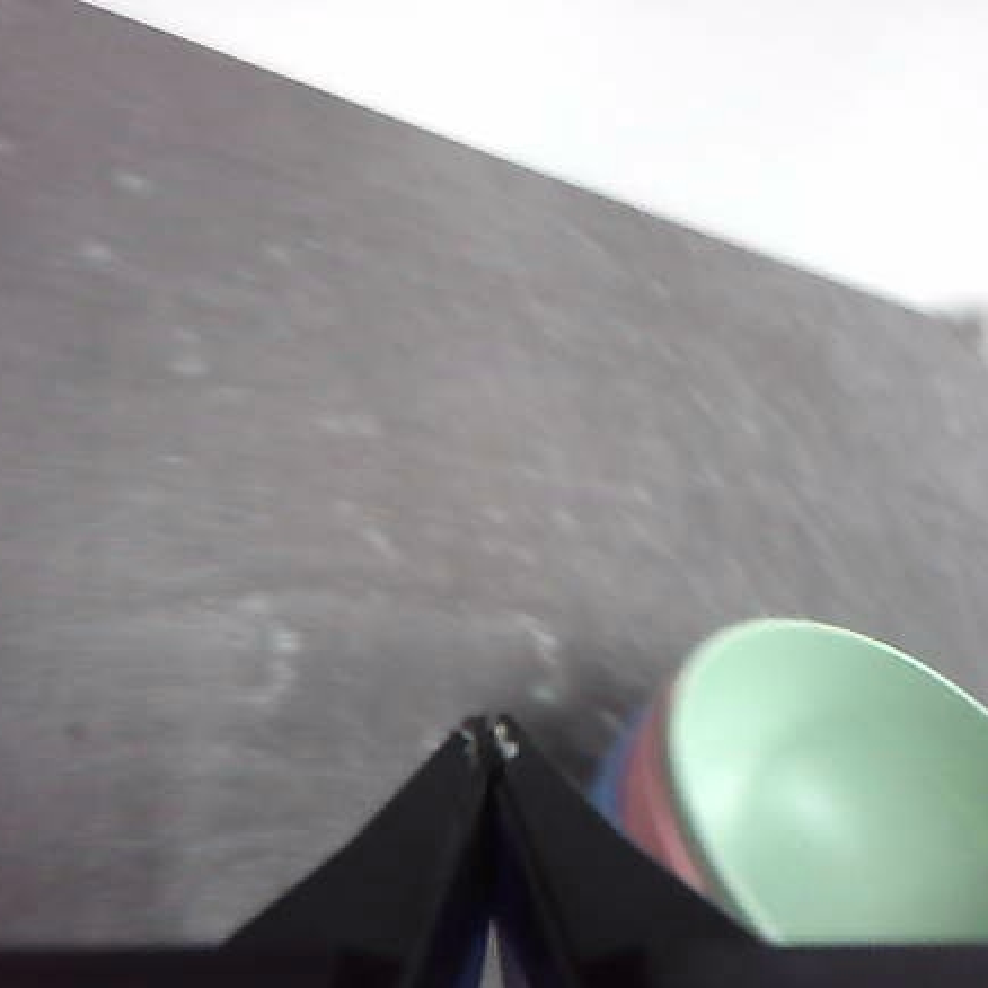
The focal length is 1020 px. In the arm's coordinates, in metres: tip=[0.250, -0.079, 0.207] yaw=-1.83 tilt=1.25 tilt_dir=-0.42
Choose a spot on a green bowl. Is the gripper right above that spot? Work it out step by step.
Green bowl: at (867, 790)
Spot straight below the gripper: below the image
Gap right in the image ≈ 0.229 m
Gap up in the image ≈ 0.153 m
Image right, in the arm's axes = (cos(yaw), sin(yaw)) = (cos(-1.83), sin(-1.83)) = (-0.256, -0.967)
Image up, in the arm's axes = (-sin(yaw), cos(yaw)) = (0.967, -0.256)
Move = gap right × image right + gap up × image up = 0.229 × (-0.256, -0.967) + 0.153 × (0.967, -0.256) = (0.089, -0.261) m
Target = tip + move = (0.250, -0.079) + (0.089, -0.261) = (0.339, -0.340) m
Distance to move = √(0.089² + (-0.261)²) = 0.276 m
Lined up (within 0.02 m)? 0.276 ≥ 0.02, so no
